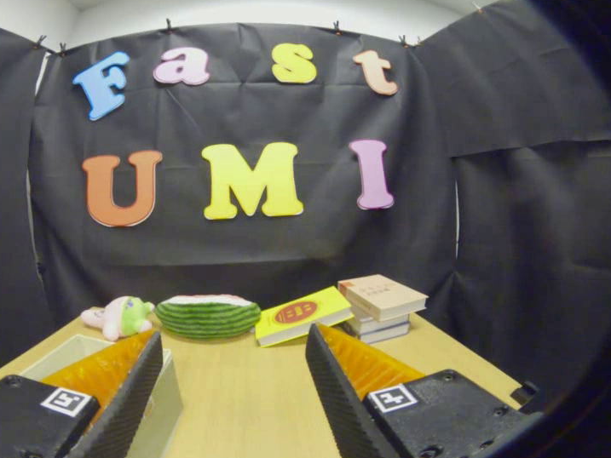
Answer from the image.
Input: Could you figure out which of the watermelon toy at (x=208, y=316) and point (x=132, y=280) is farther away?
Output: It would be point (x=132, y=280).
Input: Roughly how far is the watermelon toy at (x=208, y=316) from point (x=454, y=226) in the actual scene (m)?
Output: My estimate is 1.009 m.
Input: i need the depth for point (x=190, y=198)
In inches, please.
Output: Depth: 33.6 in.
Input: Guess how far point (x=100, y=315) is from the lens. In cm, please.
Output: Looks like 59.1 cm.
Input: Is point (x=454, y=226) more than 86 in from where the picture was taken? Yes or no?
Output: No
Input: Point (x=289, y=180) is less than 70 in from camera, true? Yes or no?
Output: Yes
